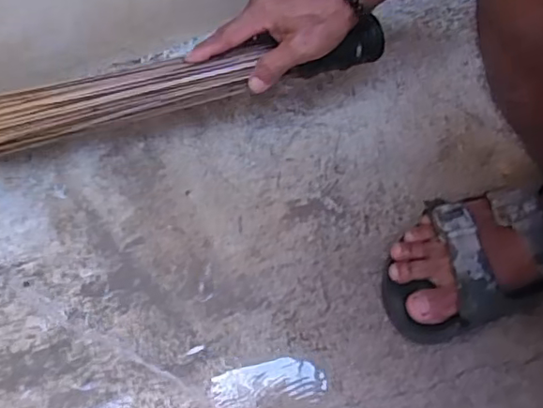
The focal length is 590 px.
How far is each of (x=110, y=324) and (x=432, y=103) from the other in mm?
393

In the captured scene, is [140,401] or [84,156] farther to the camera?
[84,156]

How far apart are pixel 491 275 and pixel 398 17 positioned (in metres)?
0.318

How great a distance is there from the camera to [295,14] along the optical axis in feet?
1.583

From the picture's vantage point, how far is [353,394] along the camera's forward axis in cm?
50.2

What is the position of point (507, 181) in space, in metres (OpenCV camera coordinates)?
(0.231, -0.023, 0.602)

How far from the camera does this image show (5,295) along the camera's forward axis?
0.495m

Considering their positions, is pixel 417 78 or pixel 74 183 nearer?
pixel 74 183

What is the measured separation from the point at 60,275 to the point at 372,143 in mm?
326

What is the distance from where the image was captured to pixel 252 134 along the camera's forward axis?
0.591 metres

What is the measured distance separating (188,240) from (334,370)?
0.169 m

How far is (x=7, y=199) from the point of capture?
0.529 metres

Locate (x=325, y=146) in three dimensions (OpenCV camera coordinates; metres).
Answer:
(0.054, -0.058, 0.596)

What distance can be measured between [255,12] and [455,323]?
12.14 inches

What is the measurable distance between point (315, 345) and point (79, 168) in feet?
0.890

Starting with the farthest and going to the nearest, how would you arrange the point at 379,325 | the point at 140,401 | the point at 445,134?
the point at 445,134 → the point at 379,325 → the point at 140,401

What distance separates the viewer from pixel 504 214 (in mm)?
520

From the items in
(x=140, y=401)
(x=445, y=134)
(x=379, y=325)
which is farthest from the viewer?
(x=445, y=134)

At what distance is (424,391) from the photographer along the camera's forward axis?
0.508 meters

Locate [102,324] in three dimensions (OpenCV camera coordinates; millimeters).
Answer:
(-143, 102, 495)

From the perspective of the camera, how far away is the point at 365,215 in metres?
0.570

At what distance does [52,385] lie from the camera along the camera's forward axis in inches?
18.53
